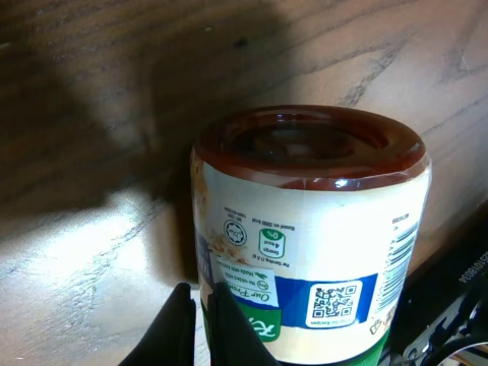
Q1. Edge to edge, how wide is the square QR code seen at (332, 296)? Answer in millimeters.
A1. 13mm

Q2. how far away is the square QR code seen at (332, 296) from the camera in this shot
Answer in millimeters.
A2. 88mm

